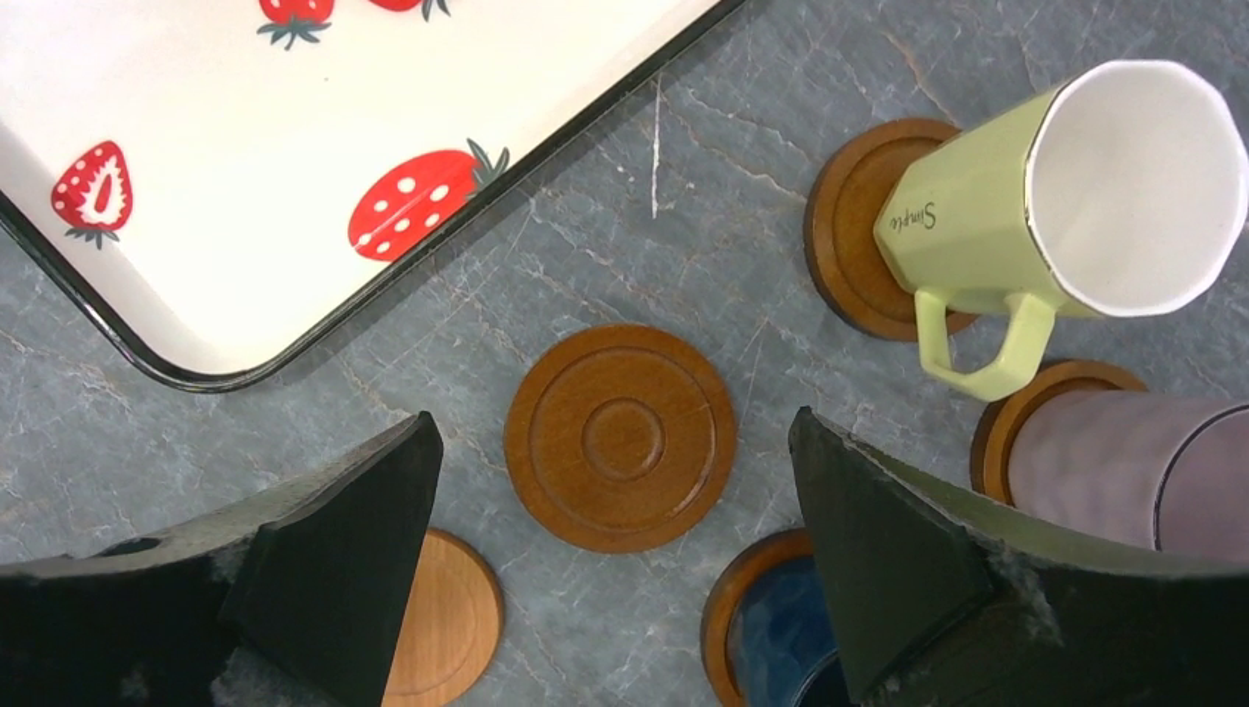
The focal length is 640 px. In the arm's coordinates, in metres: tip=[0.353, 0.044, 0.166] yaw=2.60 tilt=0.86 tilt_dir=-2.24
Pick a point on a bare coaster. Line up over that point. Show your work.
Bare coaster: at (622, 438)
Spot straight below the gripper: (571, 380)
Error right in the image ≈ 0.024 m
Error up in the image ≈ -0.028 m
Image right, in the arm's axes = (cos(yaw), sin(yaw)) = (cos(2.60), sin(2.60)) = (-0.857, 0.516)
Image up, in the arm's axes = (-sin(yaw), cos(yaw)) = (-0.516, -0.857)
Move = error right · image right + error up · image up = 0.024 · (-0.857, 0.516) + (-0.028) · (-0.516, -0.857) = (-0.006, 0.036) m
New position = tip + move = (0.353, 0.044) + (-0.006, 0.036) = (0.347, 0.080) m
Distance to move = √((-0.006)² + 0.036²) = 0.036 m
Already lined up (within 0.02 m)? 0.036 ≥ 0.02, so no
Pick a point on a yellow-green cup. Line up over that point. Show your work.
Yellow-green cup: at (1061, 206)
Spot straight below the gripper: (571, 380)
Error right in the image ≈ 0.205 m
Error up in the image ≈ 0.077 m
Image right, in the arm's axes = (cos(yaw), sin(yaw)) = (cos(2.60), sin(2.60)) = (-0.857, 0.516)
Image up, in the arm's axes = (-sin(yaw), cos(yaw)) = (-0.516, -0.857)
Move = error right · image right + error up · image up = 0.205 · (-0.857, 0.516) + 0.077 · (-0.516, -0.857) = (-0.215, 0.040) m
New position = tip + move = (0.353, 0.044) + (-0.215, 0.040) = (0.138, 0.084) m
Distance to move = √((-0.215)² + 0.040²) = 0.219 m
Already lined up (within 0.02 m)? 0.219 ≥ 0.02, so no
